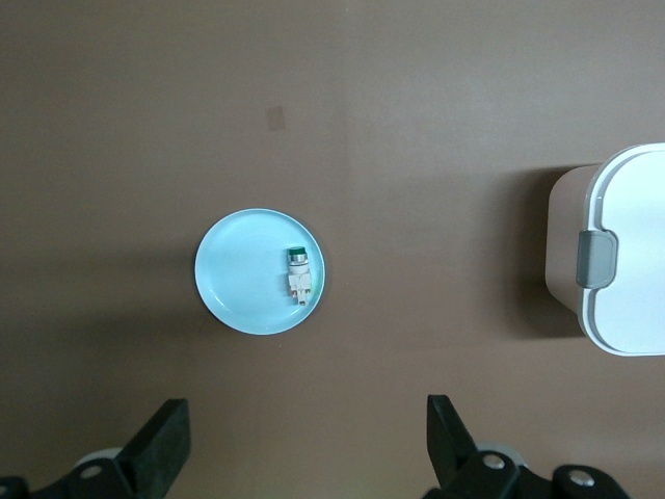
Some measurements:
(1) What lateral direction should the gripper take to retreat from the grey latch?
Solution: left
(2) The blue plate seen at 241,267 stays put; if you carried the grey latch there, would you move it right or left across the image?
Solution: left
